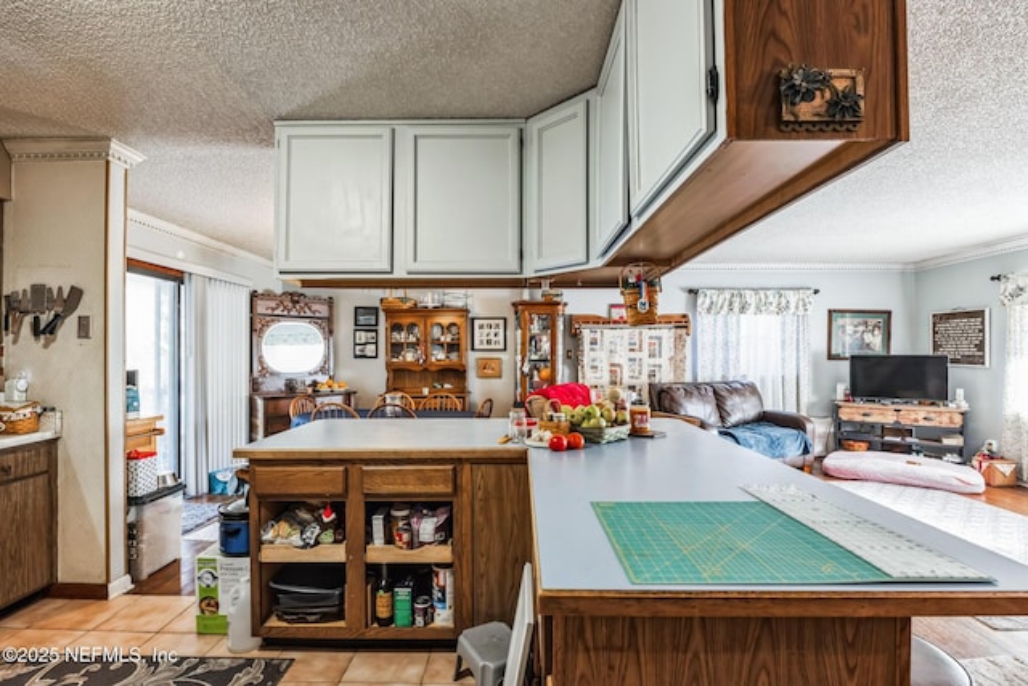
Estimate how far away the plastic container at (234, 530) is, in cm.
228.9
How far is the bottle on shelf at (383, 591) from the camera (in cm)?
216.0
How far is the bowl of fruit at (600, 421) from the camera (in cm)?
215.0
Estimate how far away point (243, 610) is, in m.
2.150
